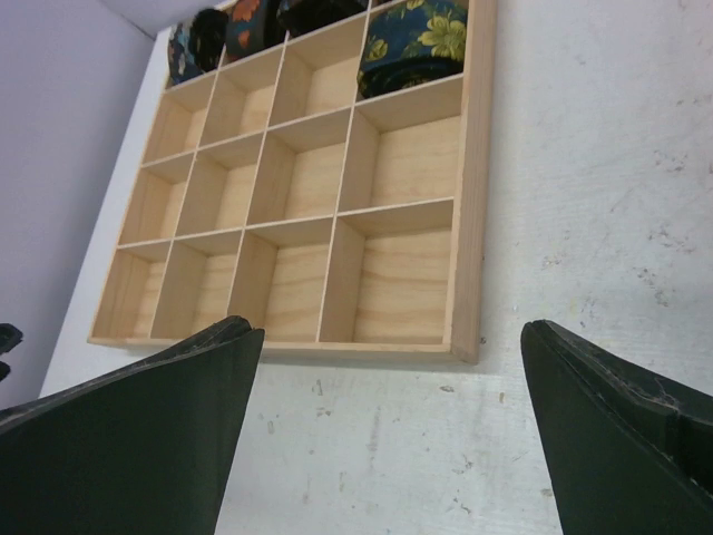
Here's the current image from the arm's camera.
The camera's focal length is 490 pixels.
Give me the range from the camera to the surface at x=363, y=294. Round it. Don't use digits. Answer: forty-two centimetres
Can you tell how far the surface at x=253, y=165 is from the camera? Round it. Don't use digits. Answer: fifty-seven centimetres
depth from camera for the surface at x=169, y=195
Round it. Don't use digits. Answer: sixty-five centimetres
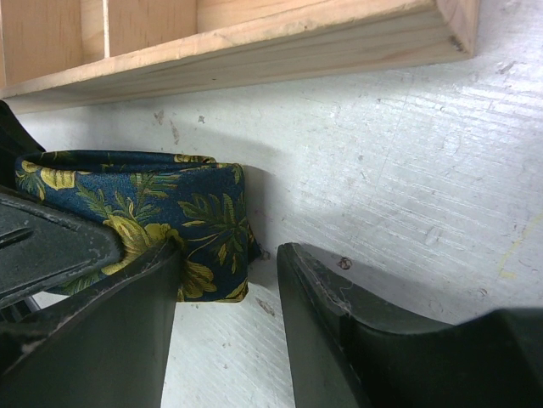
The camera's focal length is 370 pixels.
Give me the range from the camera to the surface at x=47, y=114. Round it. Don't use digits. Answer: twenty-seven centimetres
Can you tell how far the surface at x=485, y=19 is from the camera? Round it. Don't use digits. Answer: eleven centimetres
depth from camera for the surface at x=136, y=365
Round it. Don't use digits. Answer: eight centimetres
